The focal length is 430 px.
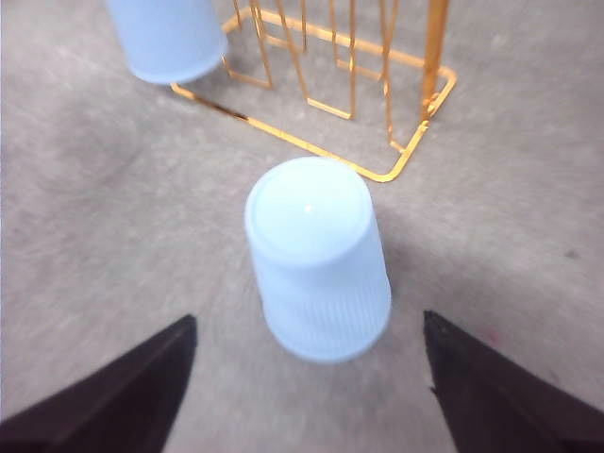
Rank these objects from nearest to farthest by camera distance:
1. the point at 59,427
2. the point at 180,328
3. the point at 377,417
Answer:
the point at 59,427 → the point at 180,328 → the point at 377,417

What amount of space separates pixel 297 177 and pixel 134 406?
0.125 meters

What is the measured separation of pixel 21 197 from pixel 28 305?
99 millimetres

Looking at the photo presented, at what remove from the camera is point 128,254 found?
1.016ft

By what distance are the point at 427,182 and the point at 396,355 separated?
5.03 inches

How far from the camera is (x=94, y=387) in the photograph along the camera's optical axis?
0.083 meters

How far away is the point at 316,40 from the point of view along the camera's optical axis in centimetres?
40.5

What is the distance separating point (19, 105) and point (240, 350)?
329 mm

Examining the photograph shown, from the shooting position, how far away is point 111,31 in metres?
0.447

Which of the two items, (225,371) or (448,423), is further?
(225,371)

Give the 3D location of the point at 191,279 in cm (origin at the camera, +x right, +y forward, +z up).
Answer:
(-8.2, 29.4, -3.8)

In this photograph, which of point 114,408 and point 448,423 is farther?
point 448,423

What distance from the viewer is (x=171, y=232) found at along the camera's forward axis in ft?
1.034

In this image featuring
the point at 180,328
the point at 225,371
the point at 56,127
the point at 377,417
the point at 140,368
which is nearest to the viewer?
the point at 140,368

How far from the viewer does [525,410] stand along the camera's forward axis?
77 mm

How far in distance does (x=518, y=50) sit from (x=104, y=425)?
40.9 centimetres

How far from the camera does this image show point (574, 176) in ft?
0.992

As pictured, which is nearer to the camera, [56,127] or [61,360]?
[61,360]

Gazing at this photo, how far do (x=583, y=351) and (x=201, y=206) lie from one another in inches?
10.48

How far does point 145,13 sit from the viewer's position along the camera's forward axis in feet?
0.964

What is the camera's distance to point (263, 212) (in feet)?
0.613

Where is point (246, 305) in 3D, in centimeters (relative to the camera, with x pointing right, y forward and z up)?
(-4.2, 28.1, -5.3)

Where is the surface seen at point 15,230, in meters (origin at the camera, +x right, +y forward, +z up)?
(-0.228, 0.331, -0.004)
